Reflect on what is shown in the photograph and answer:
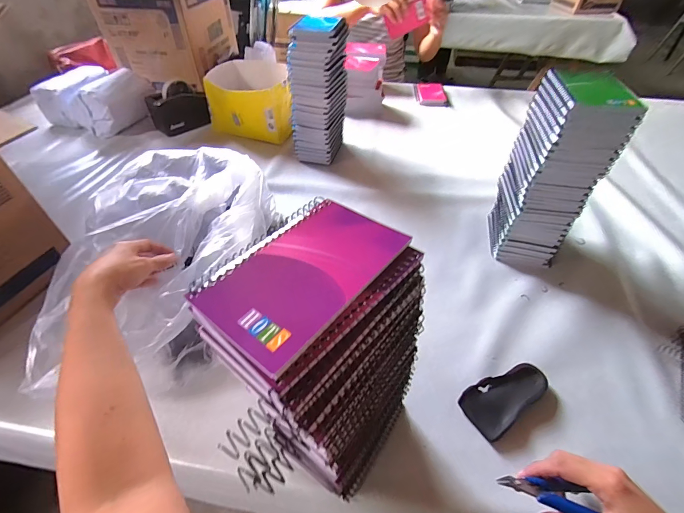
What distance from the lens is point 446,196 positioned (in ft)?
2.367

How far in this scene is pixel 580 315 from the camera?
20.00 inches

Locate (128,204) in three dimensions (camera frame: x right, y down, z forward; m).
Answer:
(-0.310, -0.076, 0.487)

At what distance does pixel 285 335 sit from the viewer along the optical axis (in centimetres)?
18.2

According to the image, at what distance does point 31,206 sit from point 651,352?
0.922m

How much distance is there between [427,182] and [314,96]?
12.28 inches

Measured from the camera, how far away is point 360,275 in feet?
0.694

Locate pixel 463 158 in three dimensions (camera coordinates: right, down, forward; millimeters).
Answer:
(276, -221, 762)

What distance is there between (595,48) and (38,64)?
8.397ft

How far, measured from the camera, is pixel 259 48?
1.068 m

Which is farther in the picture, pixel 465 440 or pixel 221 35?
pixel 221 35

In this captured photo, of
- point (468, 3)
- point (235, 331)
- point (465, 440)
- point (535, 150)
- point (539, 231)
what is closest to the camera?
point (235, 331)

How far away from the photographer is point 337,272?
0.704ft

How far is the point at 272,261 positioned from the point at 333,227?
5.1 cm

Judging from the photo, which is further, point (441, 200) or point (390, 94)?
point (390, 94)

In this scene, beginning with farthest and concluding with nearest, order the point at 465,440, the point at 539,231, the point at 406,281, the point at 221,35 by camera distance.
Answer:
the point at 221,35 > the point at 539,231 > the point at 465,440 > the point at 406,281

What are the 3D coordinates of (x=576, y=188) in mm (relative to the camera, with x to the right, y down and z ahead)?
(343, -100, 493)

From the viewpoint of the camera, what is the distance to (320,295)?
0.670 ft

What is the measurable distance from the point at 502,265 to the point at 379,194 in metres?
0.286

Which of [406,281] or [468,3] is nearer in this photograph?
[406,281]

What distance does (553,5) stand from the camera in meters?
2.022

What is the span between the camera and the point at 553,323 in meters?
0.502

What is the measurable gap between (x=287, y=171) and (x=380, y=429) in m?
0.606
